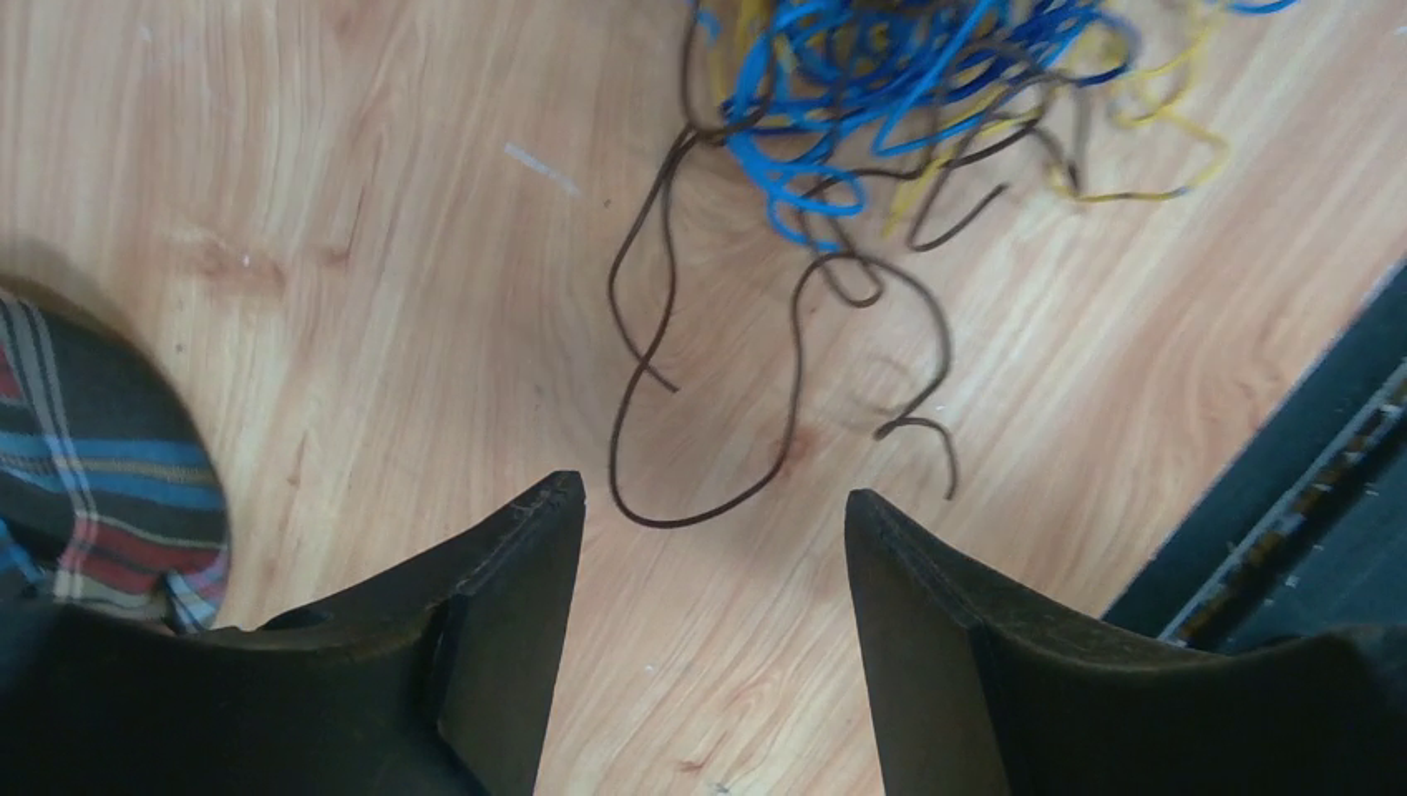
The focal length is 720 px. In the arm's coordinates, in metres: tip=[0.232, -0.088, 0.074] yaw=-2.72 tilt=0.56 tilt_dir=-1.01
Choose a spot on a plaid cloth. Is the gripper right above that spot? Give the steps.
Plaid cloth: pixel (115, 521)
Spot straight below the gripper: (735, 401)
Offset right in the image ~ -0.188 m
Offset up in the image ~ -0.041 m
Image right, in the arm's axes = (cos(yaw), sin(yaw)) = (cos(-2.72), sin(-2.72)) = (-0.912, -0.409)
Image up, in the arm's axes = (-sin(yaw), cos(yaw)) = (0.409, -0.912)
Move = offset right * image right + offset up * image up = -0.188 * (-0.912, -0.409) + (-0.041) * (0.409, -0.912) = (0.155, 0.114) m
New position = tip + move = (0.232, -0.088) + (0.155, 0.114) = (0.387, 0.026) m
Length of the move = sqrt(0.155**2 + 0.114**2) = 0.192 m
Lined up (within 0.02 m)? 0.192 >= 0.02, so no
